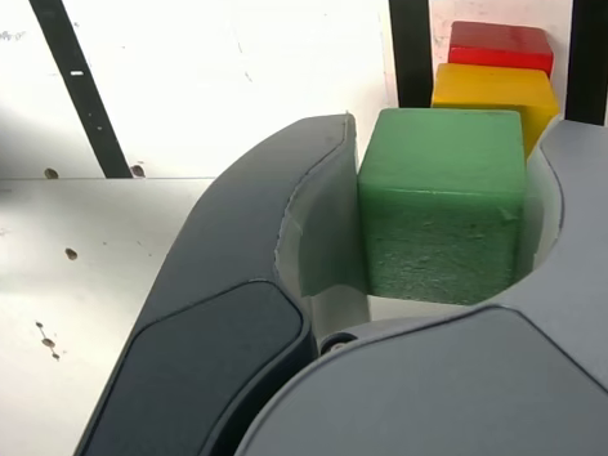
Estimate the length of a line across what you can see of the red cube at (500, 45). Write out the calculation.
Real size ~ 4.0 cm
Edges: (451, 39), (552, 53)
Apparent size = sqrt((552 - 451)**2 + (53 - 39)**2) = 102 px
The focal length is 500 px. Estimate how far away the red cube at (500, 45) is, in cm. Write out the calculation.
Distance from the camera = focal length * real size / apparent size = 500 * 4.0 / 102 = 19.6 cm
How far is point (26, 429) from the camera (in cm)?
49.9
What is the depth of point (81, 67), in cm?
27.8
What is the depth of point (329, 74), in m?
0.252
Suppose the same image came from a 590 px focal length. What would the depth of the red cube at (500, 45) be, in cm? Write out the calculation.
Distance from the camera = focal length * real size / apparent size = 590 * 4.0 / 102 = 23.1 cm
